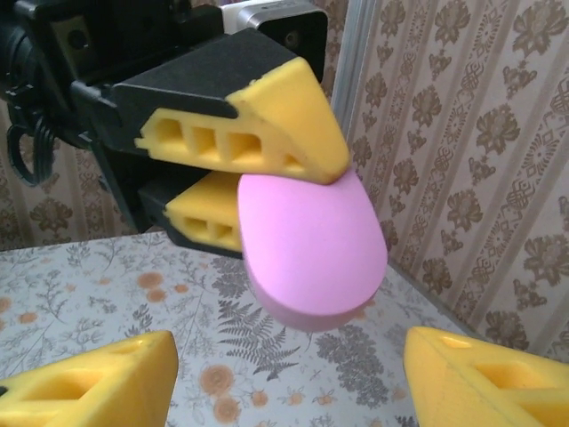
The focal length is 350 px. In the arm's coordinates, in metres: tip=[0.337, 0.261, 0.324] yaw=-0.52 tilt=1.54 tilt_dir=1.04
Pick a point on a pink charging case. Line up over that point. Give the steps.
Pink charging case: at (315, 251)
Where the gripper would land: (291, 345)
Error right in the picture ≈ 0.003 m
Error up in the picture ≈ 0.012 m
Picture right, in the arm's axes = (cos(yaw), sin(yaw)) = (cos(-0.52), sin(-0.52)) = (0.868, -0.497)
Picture up, in the arm's axes = (-sin(yaw), cos(yaw)) = (0.497, 0.868)
Move = error right × picture right + error up × picture up = 0.003 × (0.868, -0.497) + 0.012 × (0.497, 0.868) = (0.009, 0.009) m
Goal = tip + move = (0.337, 0.261) + (0.009, 0.009) = (0.346, 0.270) m
Length of the move = √(0.009² + 0.009²) = 0.013 m
Lined up already (within 0.02 m)? 0.013 < 0.02, so yes
